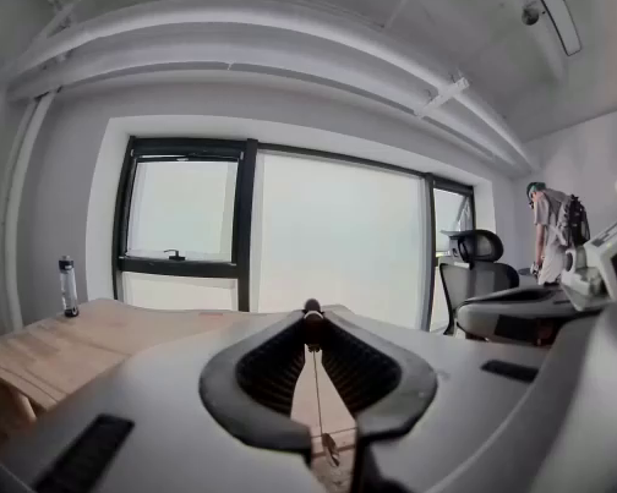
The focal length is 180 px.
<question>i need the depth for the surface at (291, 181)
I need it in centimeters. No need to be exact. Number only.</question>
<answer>132</answer>
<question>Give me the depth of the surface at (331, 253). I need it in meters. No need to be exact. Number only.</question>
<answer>1.43</answer>
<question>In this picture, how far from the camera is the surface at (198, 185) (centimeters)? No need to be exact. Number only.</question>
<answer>113</answer>
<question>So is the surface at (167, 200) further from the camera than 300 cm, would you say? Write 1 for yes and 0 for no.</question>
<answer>0</answer>
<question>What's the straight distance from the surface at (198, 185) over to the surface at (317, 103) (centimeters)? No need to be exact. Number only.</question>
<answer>99</answer>
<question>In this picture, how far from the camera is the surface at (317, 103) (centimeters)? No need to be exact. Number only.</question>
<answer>99</answer>
